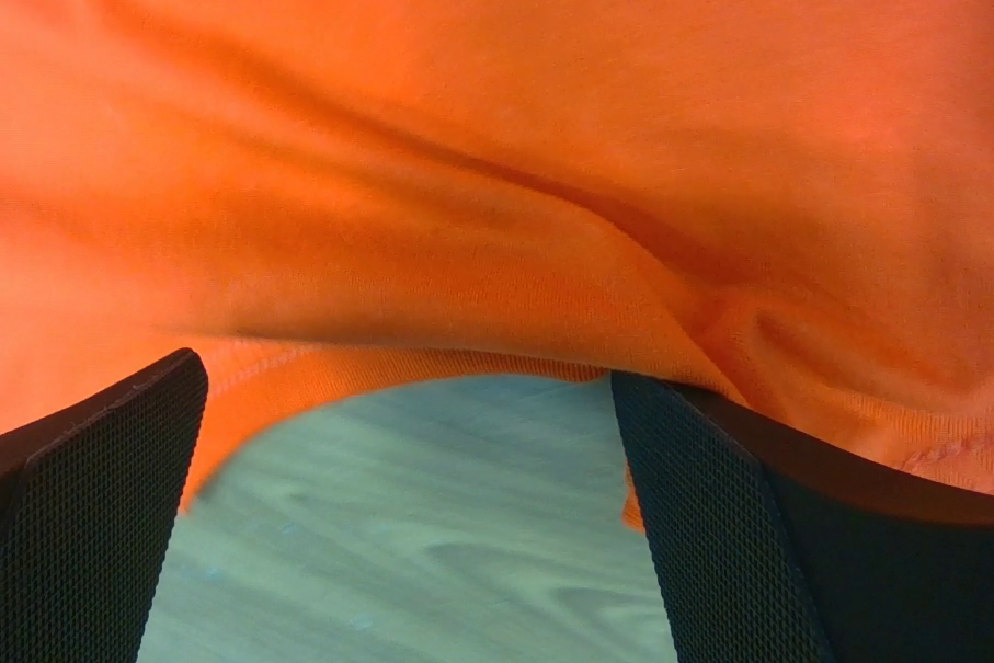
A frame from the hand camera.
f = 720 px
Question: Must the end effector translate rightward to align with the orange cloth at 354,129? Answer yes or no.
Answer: no

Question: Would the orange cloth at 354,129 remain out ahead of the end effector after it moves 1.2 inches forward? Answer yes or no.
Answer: yes

